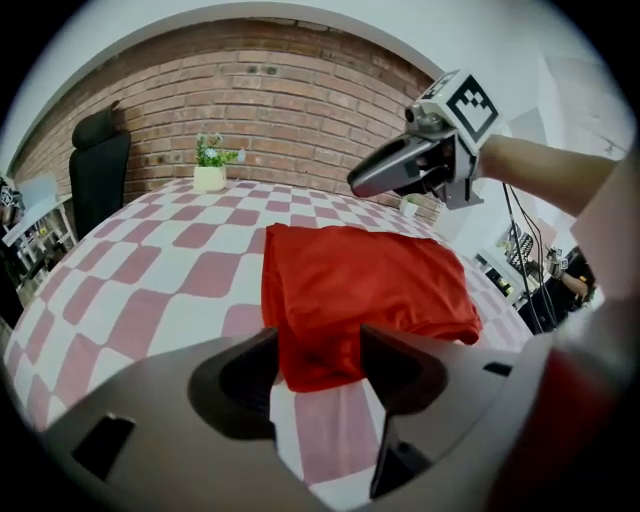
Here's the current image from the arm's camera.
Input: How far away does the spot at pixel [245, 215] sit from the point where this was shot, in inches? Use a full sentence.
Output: The spot at pixel [245, 215] lies at roughly 12.4 inches from the camera.
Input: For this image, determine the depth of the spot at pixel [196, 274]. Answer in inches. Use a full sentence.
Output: The distance between the lens and the spot at pixel [196, 274] is 6.4 inches.
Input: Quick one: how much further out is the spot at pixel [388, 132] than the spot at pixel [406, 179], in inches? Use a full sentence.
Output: Seen from the camera, the spot at pixel [388, 132] lies further off than the spot at pixel [406, 179] by about 14.4 inches.
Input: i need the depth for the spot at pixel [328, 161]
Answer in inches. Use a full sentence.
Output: The picture puts the spot at pixel [328, 161] at a depth of 22.3 inches.
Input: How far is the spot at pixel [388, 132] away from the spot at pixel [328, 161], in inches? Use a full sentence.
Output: The spot at pixel [388, 132] and the spot at pixel [328, 161] sit about 11.8 inches from each other.
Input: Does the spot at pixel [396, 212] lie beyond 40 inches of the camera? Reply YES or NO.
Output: NO
